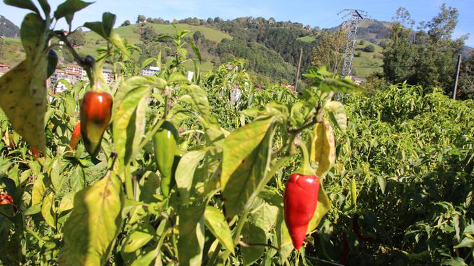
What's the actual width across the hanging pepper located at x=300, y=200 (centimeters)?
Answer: around 3.7 cm
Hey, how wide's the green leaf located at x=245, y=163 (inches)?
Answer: around 2.0 in
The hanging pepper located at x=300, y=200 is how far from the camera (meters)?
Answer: around 0.607 m
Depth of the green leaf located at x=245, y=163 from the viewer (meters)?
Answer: around 0.603 m
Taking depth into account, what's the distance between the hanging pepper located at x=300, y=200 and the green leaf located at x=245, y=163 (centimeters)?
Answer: around 7.4 cm
